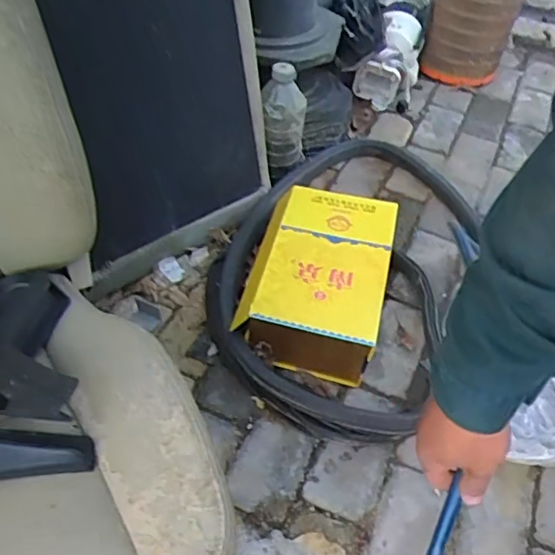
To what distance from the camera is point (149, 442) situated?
529mm

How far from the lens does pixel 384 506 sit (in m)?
0.78

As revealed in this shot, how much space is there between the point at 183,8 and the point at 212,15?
0.07 m

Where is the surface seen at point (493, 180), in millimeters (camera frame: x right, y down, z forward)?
(475, -214, 1278)

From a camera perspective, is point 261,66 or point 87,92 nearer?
point 87,92

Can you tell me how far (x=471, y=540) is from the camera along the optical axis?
0.77m

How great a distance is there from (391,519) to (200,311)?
1.435 feet

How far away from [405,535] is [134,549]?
0.41 m

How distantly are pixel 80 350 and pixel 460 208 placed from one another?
0.88 meters

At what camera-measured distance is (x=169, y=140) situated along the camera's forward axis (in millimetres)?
973

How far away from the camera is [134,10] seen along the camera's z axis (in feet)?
2.82

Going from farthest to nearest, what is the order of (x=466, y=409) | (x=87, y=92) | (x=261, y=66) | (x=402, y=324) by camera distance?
(x=261, y=66) → (x=402, y=324) → (x=87, y=92) → (x=466, y=409)

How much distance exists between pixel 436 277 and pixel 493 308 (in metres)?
0.66

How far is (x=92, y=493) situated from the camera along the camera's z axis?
52.6 cm

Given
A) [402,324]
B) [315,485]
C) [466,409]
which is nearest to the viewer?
[466,409]

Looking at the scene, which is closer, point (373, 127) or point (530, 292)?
point (530, 292)

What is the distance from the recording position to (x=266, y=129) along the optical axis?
42.59 inches

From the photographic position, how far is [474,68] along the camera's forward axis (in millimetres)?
1494

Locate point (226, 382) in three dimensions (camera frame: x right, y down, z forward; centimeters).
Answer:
(-7.7, 16.1, 88.9)

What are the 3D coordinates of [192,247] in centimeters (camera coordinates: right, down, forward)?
(-15.2, -5.4, 104.5)

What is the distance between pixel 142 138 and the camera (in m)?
0.95

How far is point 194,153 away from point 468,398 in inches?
27.25

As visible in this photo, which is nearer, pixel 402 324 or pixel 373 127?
pixel 402 324
